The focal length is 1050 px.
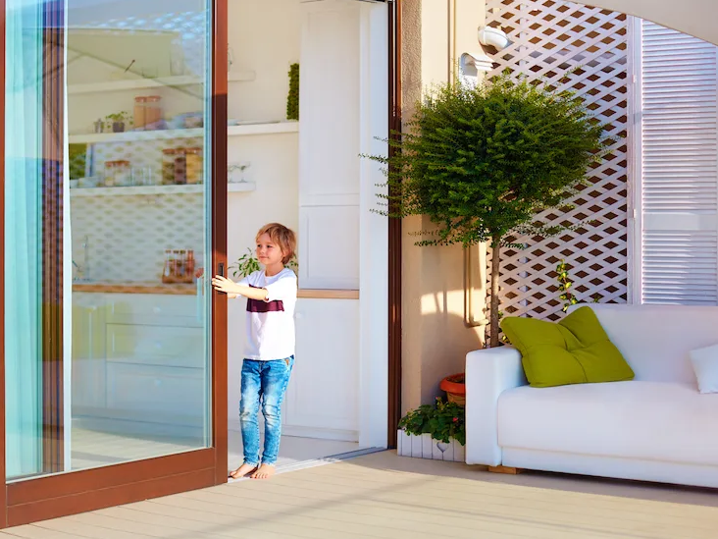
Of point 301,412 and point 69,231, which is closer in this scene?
point 69,231

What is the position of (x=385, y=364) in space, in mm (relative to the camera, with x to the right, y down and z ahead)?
(142, 503, 5526)

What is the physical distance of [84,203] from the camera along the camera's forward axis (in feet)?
13.5

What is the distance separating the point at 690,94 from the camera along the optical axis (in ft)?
18.2

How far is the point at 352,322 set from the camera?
567cm

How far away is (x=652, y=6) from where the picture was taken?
4238mm

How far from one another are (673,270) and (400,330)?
1466 millimetres

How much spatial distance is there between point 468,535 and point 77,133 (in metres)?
2.15

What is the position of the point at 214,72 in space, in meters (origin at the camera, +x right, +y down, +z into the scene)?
(-0.63, -0.85, 4.52)

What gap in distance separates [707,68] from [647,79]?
11.7 inches

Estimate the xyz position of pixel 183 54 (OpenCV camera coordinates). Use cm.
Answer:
(-75, -91, 444)

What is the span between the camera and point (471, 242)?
17.7 feet

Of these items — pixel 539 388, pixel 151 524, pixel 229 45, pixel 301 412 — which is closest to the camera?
pixel 151 524

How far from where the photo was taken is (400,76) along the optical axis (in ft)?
18.2

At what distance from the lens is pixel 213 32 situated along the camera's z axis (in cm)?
451

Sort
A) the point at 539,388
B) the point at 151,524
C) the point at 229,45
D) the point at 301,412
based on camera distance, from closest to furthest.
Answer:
the point at 151,524, the point at 539,388, the point at 301,412, the point at 229,45

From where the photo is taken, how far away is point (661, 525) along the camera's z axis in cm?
398

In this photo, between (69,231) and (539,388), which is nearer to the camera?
(69,231)

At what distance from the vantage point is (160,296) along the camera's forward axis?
4.37m

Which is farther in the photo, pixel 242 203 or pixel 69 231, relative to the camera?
pixel 242 203

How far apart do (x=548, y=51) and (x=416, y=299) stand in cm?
162

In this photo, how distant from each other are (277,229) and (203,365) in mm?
732

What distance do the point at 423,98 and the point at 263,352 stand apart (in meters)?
1.66
